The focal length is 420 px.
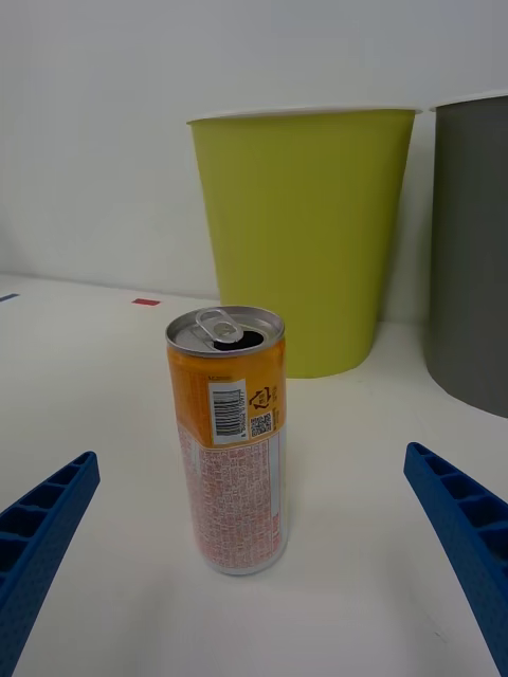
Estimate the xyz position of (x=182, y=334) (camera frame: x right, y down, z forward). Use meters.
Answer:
(-0.030, -0.003, 0.184)

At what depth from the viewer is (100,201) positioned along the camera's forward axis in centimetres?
63.4

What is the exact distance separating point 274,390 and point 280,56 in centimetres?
42.6

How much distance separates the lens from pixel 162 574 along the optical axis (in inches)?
8.64

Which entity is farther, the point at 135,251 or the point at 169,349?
the point at 135,251

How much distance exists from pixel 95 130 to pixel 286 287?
41.8 cm

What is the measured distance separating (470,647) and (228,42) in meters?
0.562

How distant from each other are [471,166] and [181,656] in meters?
0.328

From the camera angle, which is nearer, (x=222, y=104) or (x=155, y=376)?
(x=155, y=376)

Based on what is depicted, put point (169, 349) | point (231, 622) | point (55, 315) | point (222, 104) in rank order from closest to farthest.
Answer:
point (169, 349)
point (231, 622)
point (222, 104)
point (55, 315)

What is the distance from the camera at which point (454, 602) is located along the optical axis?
19.9 cm

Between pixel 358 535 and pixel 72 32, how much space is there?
66.3cm

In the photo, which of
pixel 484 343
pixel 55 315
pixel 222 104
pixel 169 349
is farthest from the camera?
pixel 55 315

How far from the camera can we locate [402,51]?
15.68 inches

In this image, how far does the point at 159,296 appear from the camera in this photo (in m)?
0.646

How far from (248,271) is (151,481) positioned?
19.1 centimetres

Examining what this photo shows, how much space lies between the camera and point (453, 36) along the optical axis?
37.8 cm

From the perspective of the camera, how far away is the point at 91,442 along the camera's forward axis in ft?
1.066

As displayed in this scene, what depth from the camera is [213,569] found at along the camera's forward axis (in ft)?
0.725

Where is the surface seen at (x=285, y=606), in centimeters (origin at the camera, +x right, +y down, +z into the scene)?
(1.7, 13.0, 20.1)

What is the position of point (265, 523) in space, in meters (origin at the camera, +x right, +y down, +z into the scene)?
(0.007, 0.089, 0.202)

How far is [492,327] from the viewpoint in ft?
1.002
